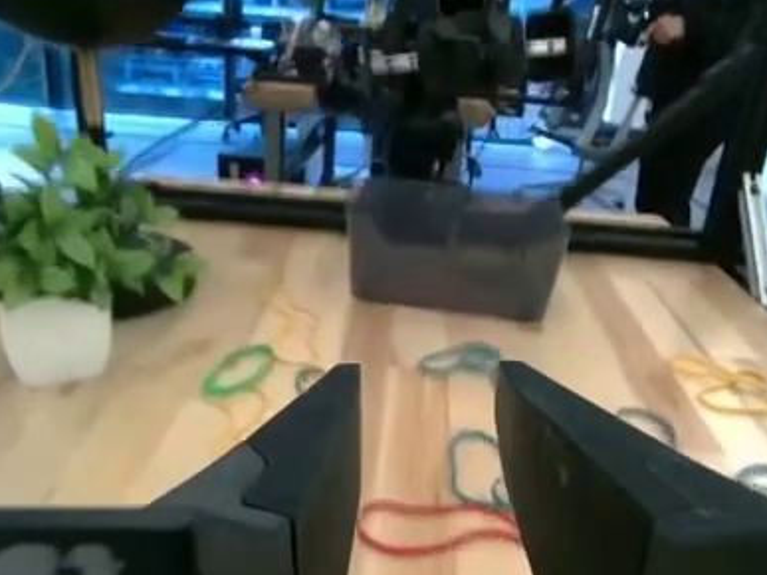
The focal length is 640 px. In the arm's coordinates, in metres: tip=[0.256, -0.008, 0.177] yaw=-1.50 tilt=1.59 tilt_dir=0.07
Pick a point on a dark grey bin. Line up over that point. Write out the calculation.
Dark grey bin: at (458, 250)
Where the gripper would land: below the image
Offset right in the image ≈ 0.068 m
Offset up in the image ≈ 0.430 m
Image right, in the arm's axes = (cos(yaw), sin(yaw)) = (cos(-1.50), sin(-1.50)) = (0.071, -0.997)
Image up, in the arm's axes = (-sin(yaw), cos(yaw)) = (0.997, 0.071)
Move = offset right · image right + offset up · image up = 0.068 · (0.071, -0.997) + 0.430 · (0.997, 0.071) = (0.434, -0.037) m
Goal = tip + move = (0.256, -0.008) + (0.434, -0.037) = (0.690, -0.045) m
Length of the move = √(0.434² + (-0.037)²) = 0.436 m
Lined up before the move (within 0.02 m)? 0.436 ≥ 0.02, so no
